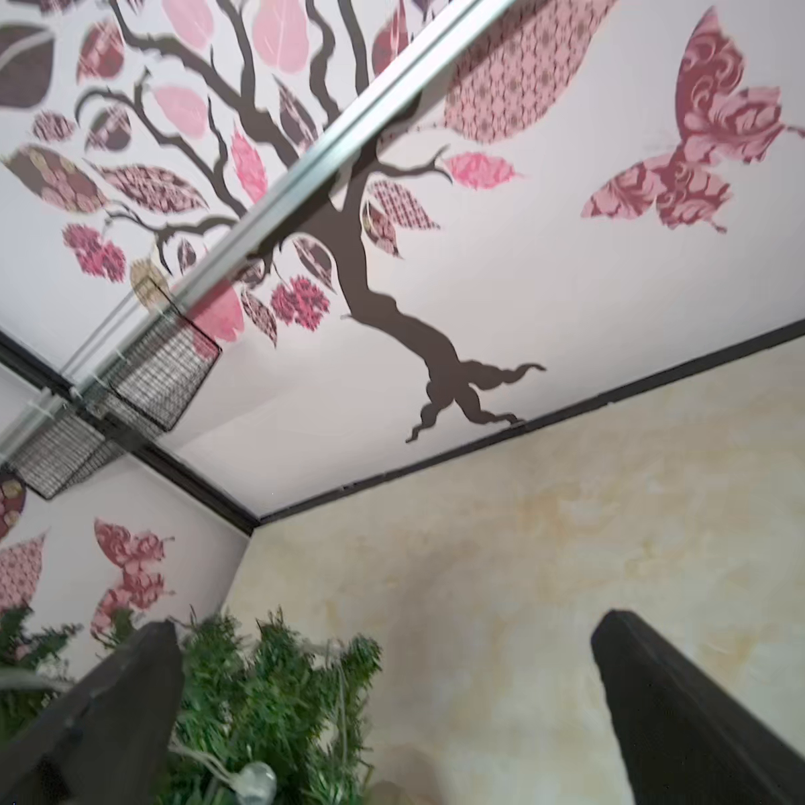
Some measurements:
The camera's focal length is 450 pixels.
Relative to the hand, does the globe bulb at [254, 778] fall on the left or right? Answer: Left.
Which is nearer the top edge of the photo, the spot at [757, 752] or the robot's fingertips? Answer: The robot's fingertips.
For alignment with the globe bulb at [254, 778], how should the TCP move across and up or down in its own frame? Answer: 3 in to the left, 8 in down.
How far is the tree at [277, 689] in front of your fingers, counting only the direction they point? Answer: 5 in.
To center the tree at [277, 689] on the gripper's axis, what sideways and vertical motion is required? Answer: 3 in to the left, 8 in down.
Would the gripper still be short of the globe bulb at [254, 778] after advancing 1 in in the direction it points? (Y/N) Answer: Y.
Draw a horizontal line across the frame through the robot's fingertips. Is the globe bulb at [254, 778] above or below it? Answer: Below.
